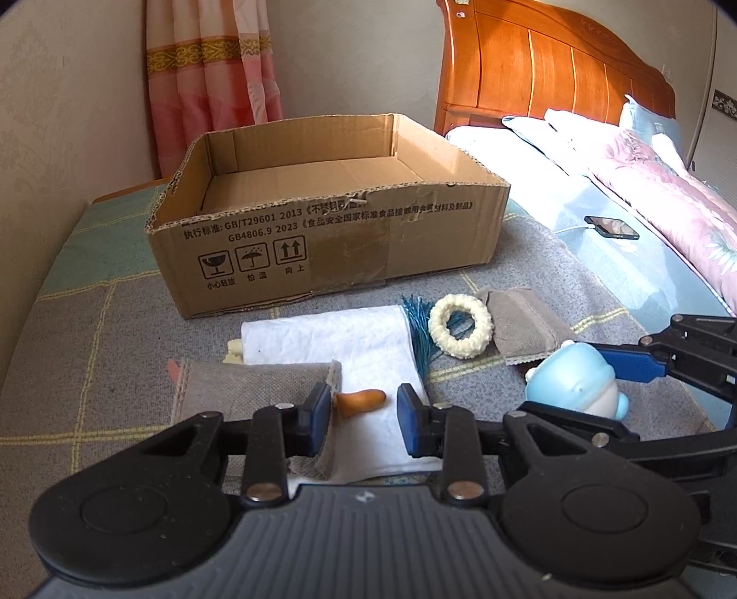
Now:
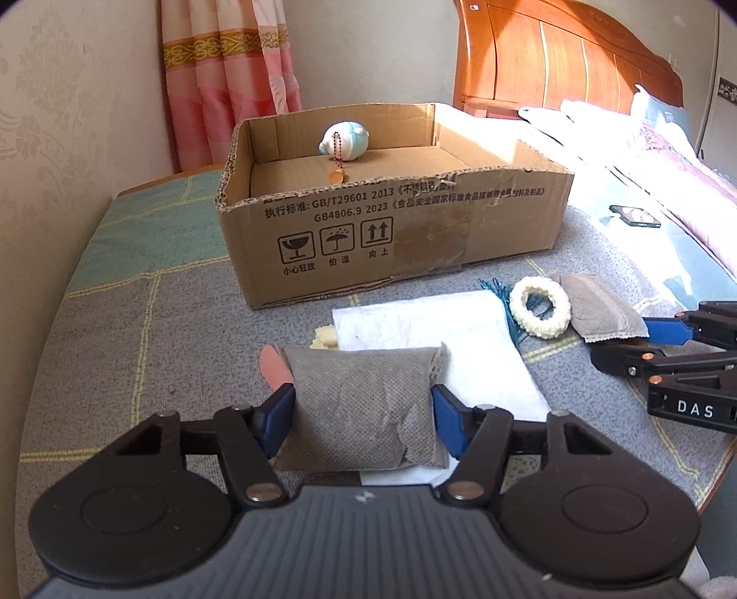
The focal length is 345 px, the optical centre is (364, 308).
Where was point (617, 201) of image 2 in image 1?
[594, 211]
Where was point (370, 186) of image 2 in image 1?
[277, 208]
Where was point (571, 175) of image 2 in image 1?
[506, 188]
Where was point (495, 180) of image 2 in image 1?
[412, 196]
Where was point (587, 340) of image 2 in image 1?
[508, 362]
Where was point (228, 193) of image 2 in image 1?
[160, 215]
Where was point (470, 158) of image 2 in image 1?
[421, 169]
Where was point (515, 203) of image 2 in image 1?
[439, 218]
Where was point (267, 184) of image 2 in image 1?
[219, 197]
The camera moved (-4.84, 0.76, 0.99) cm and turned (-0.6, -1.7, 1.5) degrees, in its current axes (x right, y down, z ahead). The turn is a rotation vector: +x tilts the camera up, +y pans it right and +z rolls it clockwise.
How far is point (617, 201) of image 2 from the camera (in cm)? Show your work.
Same point in image 1: (594, 211)
Lens distortion: too large to triangulate
Depth ≈ 63.3 cm
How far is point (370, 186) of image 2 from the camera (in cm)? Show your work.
Same point in image 1: (277, 208)
Lens distortion: small
With the camera's turn undone = (277, 208) rotated by (0.6, 1.7, -1.5) degrees = (285, 207)
Disparity in x = 285 − 370 = -85 px
Pixels from centre = 285 − 364 = -79 px
Depth = (focal length × move right − pixels from centre × move ahead) / disparity = (345 × (-4.84) − (-79) × 0.99) / (-85) = (-1669.8 − (-78.21)) / (-85) = -1591.59 / (-85) = 18.7 cm
